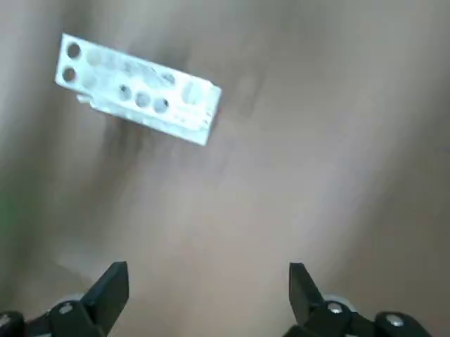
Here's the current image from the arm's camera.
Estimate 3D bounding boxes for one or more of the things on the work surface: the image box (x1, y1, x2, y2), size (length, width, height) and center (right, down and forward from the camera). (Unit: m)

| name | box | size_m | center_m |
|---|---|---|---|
| perforated metal bracket | [55, 34, 221, 145] | [0.244, 0.100, 0.094] | [-0.138, -0.118, 0.428] |

